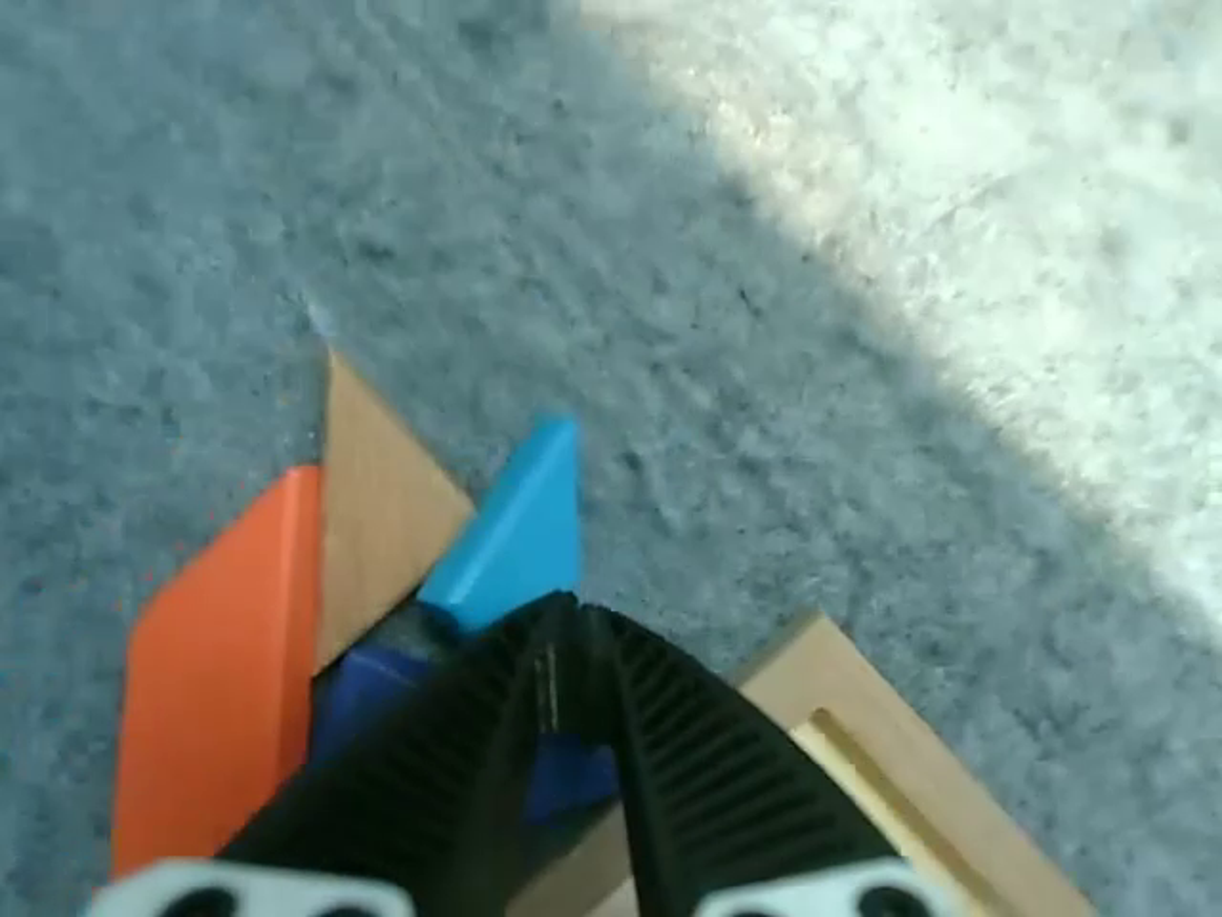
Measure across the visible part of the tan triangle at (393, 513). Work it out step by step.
Physical span ≈ 2.1 cm
Opposite edges: (321, 511), (466, 517)
Apparent span = √((466 − 321)² + (517 − 511)²) = 145 px
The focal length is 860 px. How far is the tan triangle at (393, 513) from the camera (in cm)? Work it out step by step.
Distance from the camera = focal length × physical span ÷ apparent span = 860 × 2.1 ÷ 145 = 12.5 cm
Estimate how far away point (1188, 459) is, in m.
0.13
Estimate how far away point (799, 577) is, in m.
0.14
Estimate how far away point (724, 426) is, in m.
0.13
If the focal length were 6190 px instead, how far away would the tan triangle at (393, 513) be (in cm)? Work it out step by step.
Distance from the camera = focal length × physical span ÷ apparent span = 6190 × 2.1 ÷ 145 = 89.6 cm
